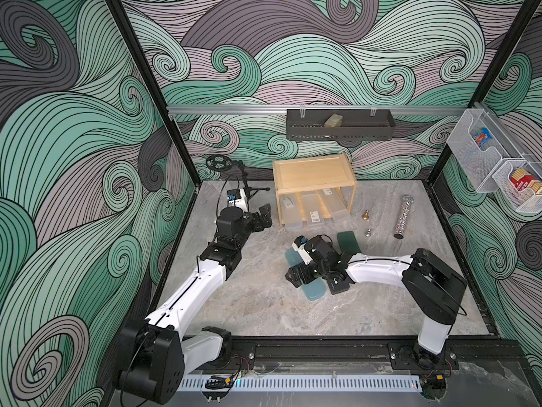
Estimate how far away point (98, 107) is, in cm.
67.7
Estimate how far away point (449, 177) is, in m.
1.126
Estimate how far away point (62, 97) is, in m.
0.578
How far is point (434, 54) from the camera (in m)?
0.843
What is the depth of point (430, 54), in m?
0.840
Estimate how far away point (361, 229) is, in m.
1.054
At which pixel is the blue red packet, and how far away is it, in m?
(482, 137), 0.852 m
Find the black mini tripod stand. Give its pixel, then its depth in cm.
(217, 162), 95.0 cm
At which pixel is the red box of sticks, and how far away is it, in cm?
(521, 179), 67.5 cm
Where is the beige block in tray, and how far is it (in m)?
(334, 120), 0.928 m
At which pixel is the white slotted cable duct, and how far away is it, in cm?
(411, 383), 70.4 cm
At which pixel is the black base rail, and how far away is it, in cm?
(474, 353), 76.1 cm
